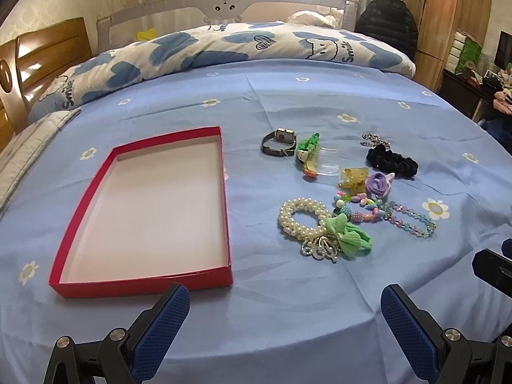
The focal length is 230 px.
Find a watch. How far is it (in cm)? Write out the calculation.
Position in the image: (282, 135)
Edge pixels: (261, 142), (296, 142)
Apparent span = 296 - 261 = 35 px
Actual span ≈ 5.9 cm
Distance from the camera = focal length * actual span / apparent span = 230 * 5.9 / 35 = 38.8 cm
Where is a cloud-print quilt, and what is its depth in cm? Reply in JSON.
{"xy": [114, 70], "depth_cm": 56.7}
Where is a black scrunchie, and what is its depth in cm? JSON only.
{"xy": [381, 159], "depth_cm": 33.4}
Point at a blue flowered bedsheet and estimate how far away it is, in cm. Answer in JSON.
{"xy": [282, 357], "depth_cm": 15.3}
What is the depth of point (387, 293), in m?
0.103
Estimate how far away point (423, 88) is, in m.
0.828
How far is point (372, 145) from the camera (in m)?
0.402
